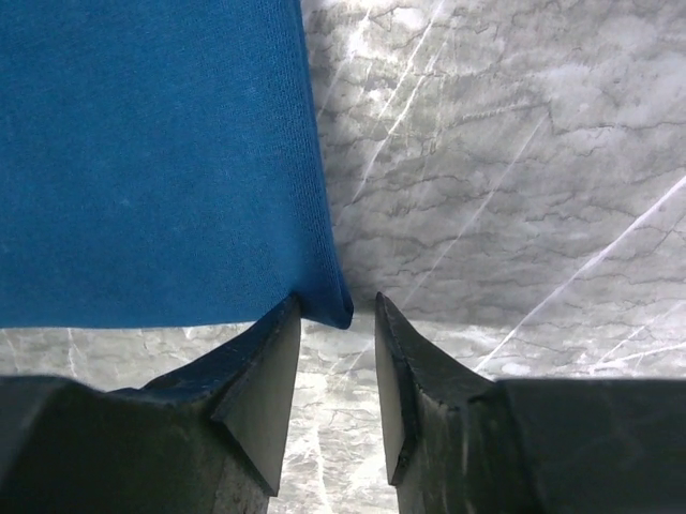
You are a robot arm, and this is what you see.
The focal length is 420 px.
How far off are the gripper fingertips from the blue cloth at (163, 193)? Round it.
Roughly 3 in.

